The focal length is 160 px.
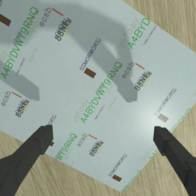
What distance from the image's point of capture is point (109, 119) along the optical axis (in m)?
0.21

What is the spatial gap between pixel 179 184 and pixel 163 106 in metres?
0.12

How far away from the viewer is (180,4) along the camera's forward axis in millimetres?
172

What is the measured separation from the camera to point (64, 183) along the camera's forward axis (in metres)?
0.24

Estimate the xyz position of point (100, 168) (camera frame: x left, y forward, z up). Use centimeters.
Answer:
(-0.4, 23.0, -9.9)

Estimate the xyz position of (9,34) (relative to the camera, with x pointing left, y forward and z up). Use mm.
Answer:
(98, 188, 70)

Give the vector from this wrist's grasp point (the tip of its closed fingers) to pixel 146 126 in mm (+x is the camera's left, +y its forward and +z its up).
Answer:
(-57, 51, -3)

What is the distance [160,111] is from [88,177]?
0.451ft

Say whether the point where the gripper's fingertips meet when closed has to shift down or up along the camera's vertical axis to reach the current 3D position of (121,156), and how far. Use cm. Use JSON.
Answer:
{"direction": "down", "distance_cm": 4.6}

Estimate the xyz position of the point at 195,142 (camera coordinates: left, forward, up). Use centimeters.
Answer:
(-13.1, 21.3, -5.9)

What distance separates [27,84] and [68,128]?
0.241 feet

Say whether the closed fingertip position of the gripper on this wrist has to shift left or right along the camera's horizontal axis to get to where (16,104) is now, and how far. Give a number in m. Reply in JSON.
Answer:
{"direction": "left", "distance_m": 0.107}

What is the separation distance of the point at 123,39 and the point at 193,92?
107 millimetres

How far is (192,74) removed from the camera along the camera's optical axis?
0.623 ft

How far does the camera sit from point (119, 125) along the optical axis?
0.694 ft

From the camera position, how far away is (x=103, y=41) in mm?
185

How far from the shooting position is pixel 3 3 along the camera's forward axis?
18.0 centimetres

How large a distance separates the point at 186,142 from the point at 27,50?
0.755ft

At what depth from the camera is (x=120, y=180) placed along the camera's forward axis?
234 mm

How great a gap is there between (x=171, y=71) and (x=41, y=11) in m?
0.16

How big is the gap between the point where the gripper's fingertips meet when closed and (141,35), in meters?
0.11

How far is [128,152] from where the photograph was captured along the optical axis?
221 mm

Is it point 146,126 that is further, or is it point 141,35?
point 146,126
